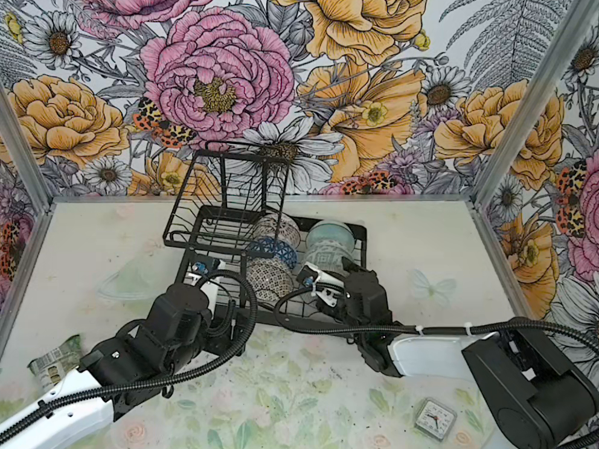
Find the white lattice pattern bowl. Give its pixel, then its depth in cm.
(282, 228), 111.8 cm
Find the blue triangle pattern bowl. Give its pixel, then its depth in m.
(284, 253), 1.071 m
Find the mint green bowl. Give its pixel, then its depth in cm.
(329, 232), 107.0 cm
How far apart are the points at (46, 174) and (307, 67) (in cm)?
72.3
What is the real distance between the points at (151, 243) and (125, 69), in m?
0.409
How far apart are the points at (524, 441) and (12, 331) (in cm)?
94.3
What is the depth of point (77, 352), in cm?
92.5
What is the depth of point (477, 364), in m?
0.510
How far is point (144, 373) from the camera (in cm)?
53.5
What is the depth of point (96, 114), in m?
1.080
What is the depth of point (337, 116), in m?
1.088
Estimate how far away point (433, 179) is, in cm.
124.7
